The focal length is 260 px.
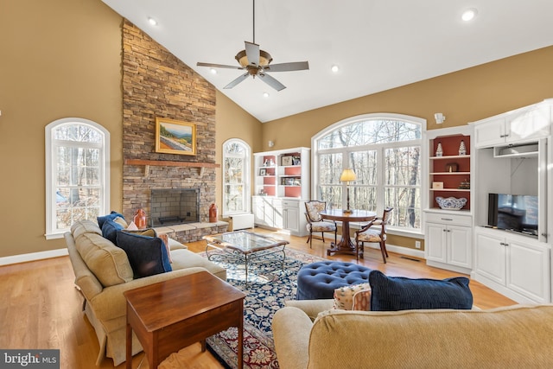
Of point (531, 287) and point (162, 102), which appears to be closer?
point (531, 287)

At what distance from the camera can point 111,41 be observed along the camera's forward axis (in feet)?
16.7

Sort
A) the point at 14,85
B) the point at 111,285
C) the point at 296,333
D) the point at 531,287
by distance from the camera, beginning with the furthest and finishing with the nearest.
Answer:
the point at 14,85, the point at 531,287, the point at 111,285, the point at 296,333

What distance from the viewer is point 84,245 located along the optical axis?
2.17 meters

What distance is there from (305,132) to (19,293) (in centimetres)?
582

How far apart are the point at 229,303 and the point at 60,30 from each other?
5769 mm

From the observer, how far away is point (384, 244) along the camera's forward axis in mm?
4375

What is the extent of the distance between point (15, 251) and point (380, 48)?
6844mm

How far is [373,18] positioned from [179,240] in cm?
533

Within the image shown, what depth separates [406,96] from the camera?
476cm

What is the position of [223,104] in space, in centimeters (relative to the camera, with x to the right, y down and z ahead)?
(-143, -217, 689)

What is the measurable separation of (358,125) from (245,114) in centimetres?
330

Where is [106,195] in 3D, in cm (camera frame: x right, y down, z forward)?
(-340, 22, 511)

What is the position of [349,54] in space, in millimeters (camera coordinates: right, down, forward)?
(1253, -2224, 4383)

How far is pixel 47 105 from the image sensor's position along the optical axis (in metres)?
4.45

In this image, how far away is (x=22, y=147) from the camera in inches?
168

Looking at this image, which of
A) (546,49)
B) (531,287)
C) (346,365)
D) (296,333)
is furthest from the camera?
(546,49)

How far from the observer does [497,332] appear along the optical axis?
79 centimetres

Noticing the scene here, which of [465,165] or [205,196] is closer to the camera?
[465,165]

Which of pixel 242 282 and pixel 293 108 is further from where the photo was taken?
pixel 293 108

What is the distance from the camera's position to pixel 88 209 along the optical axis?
5.03 meters

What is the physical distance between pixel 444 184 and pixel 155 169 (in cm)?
573

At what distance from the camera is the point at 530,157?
11.0ft
